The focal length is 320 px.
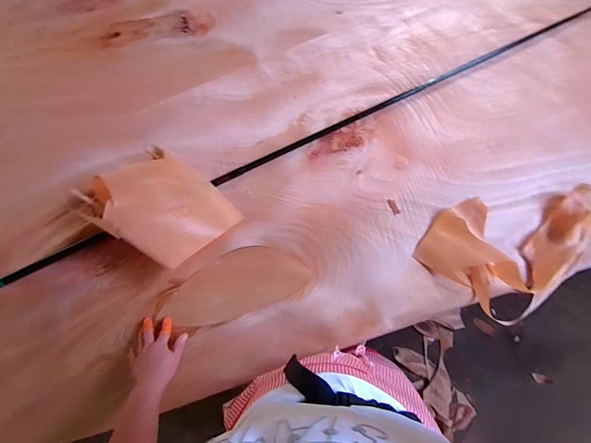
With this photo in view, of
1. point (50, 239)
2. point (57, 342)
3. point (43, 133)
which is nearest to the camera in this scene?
point (57, 342)

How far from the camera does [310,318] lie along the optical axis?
0.683 meters

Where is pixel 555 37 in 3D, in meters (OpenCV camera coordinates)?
(0.730, -0.517, 0.904)

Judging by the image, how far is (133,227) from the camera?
0.669 meters

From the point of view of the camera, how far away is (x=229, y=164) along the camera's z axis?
802 mm

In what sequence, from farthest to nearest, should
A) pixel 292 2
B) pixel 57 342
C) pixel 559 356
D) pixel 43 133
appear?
pixel 559 356, pixel 292 2, pixel 43 133, pixel 57 342

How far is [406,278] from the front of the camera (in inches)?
27.54

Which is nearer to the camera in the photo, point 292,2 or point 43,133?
point 43,133

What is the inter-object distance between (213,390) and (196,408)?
0.043m

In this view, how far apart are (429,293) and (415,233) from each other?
0.439 ft

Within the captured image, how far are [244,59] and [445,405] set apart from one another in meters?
1.364

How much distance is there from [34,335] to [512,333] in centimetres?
156.4

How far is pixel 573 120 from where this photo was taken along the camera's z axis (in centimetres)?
82.0

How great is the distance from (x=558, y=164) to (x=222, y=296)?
0.850 meters

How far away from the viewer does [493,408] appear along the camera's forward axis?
1.154 metres

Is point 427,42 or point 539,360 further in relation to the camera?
point 539,360

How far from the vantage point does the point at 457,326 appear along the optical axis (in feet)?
4.422

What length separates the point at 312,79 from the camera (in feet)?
2.943

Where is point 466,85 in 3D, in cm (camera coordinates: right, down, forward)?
(45.6, -36.3, 85.9)

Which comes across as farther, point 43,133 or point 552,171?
point 43,133

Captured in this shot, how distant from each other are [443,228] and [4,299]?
3.269 ft

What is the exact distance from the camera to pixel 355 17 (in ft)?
3.280

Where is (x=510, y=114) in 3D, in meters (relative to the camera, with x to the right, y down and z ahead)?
(0.555, -0.276, 0.831)
